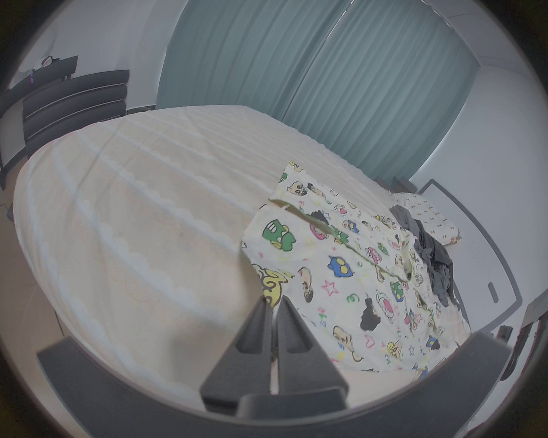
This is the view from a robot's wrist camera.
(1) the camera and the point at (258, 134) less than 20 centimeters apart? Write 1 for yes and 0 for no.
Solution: 0
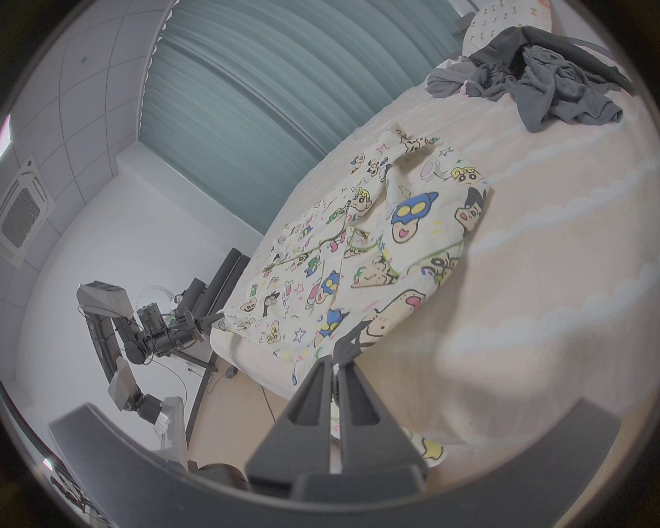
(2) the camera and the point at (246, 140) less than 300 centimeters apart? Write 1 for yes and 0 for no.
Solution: 1
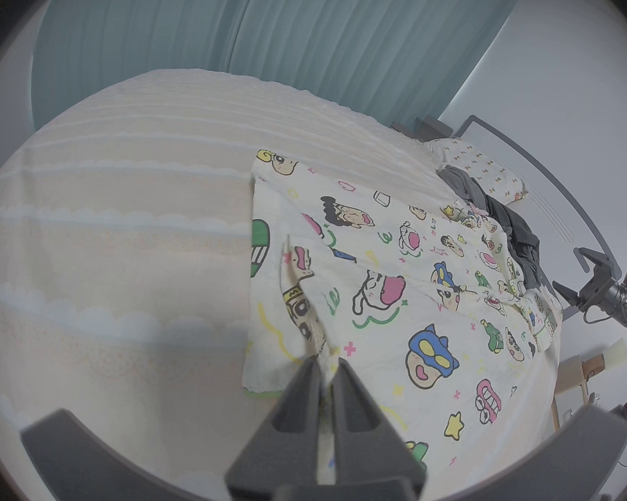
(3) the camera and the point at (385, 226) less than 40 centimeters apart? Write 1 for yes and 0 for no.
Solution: 1
